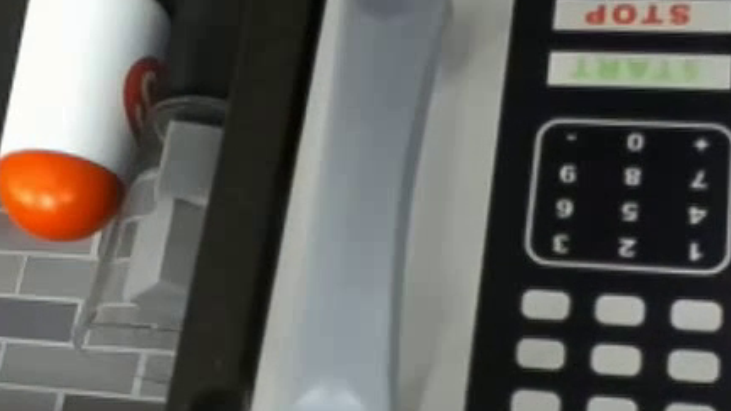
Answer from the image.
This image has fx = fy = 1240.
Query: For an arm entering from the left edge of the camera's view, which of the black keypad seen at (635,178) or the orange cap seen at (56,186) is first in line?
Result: the orange cap
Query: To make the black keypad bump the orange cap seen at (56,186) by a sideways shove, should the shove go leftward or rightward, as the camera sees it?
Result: leftward
